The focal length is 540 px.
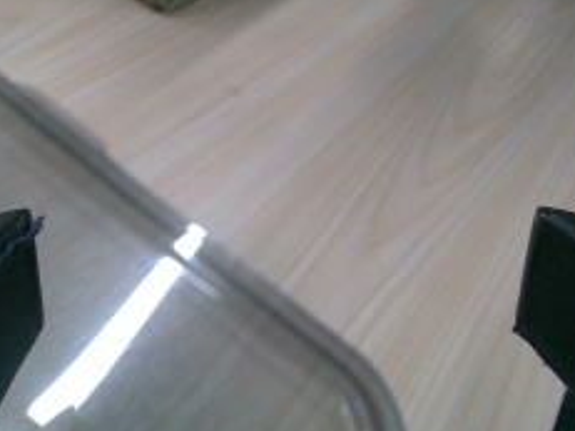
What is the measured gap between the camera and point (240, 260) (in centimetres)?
16.9

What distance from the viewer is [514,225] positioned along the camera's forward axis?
0.214 meters

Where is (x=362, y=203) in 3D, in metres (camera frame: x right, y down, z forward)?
(0.026, -0.005, 0.199)

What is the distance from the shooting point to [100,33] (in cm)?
21.4

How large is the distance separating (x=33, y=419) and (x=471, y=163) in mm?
185

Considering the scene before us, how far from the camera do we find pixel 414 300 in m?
0.180

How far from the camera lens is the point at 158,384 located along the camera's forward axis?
0.457ft

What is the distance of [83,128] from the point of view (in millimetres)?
183

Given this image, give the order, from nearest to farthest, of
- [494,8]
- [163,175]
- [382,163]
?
[163,175], [382,163], [494,8]

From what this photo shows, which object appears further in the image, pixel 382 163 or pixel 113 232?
pixel 382 163

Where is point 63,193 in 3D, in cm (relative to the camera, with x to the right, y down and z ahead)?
(-7.1, -0.7, 16.4)

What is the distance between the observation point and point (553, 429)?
0.171m

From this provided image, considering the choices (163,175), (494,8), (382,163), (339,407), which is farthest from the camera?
(494,8)

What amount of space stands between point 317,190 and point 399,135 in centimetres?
5.2

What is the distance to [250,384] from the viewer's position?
0.147 metres

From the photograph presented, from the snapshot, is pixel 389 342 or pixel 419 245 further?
pixel 419 245

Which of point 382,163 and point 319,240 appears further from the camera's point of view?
point 382,163

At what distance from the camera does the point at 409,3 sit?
0.293m

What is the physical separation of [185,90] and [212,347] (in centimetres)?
10.5

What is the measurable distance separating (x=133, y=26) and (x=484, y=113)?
0.160 metres

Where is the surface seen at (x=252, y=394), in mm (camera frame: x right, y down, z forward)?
(-10, 48, 146)

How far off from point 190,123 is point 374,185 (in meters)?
0.072
